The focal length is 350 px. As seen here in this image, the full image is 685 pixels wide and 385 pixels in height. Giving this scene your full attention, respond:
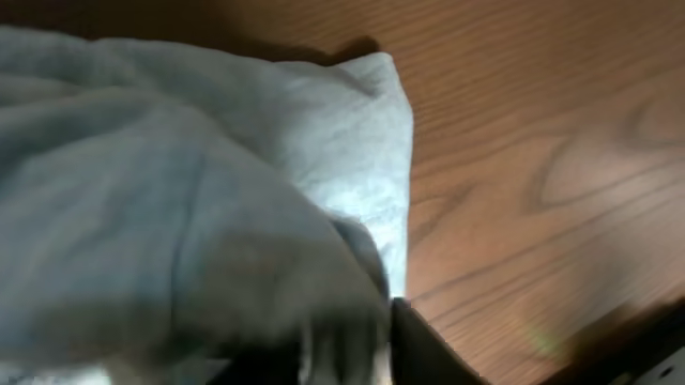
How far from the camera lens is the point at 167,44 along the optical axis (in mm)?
153

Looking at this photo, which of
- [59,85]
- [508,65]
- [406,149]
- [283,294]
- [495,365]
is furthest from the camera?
[495,365]

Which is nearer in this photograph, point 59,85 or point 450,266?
point 59,85

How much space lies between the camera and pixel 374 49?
0.185 m

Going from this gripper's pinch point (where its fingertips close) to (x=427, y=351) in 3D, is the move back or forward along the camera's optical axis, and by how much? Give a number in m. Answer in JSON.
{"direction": "back", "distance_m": 0.029}

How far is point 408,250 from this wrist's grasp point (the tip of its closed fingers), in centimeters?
12.9

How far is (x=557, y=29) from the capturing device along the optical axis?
218mm

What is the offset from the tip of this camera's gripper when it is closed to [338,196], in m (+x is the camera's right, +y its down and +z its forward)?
(-0.002, -0.032, 0.082)

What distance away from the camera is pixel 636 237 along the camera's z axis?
285 mm

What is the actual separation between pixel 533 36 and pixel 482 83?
1.83 inches

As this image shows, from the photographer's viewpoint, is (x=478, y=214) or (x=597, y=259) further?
(x=597, y=259)

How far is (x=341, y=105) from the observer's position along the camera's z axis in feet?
0.584

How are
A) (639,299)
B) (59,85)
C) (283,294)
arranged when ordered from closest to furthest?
(283,294) < (59,85) < (639,299)

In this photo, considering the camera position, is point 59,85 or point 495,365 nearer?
point 59,85

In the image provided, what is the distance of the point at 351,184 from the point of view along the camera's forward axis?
0.584 ft

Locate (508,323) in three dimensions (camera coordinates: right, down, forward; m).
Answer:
(0.122, 0.098, 0.258)

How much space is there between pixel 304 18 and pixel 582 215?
0.794 ft

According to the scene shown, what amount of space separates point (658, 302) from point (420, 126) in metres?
0.300

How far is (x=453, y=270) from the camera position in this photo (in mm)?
232

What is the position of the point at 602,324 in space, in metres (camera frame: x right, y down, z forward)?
(0.221, 0.113, 0.295)

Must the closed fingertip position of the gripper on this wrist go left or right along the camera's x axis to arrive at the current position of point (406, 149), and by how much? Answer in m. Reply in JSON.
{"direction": "right", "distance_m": 0.034}

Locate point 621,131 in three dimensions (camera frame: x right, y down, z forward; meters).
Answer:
(0.205, -0.046, 0.255)

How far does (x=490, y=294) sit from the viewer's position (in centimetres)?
24.7

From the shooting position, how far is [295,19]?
0.169 m

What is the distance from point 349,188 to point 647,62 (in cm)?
24.5

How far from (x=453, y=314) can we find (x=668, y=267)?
225 mm

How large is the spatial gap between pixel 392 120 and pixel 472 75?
6.5 cm
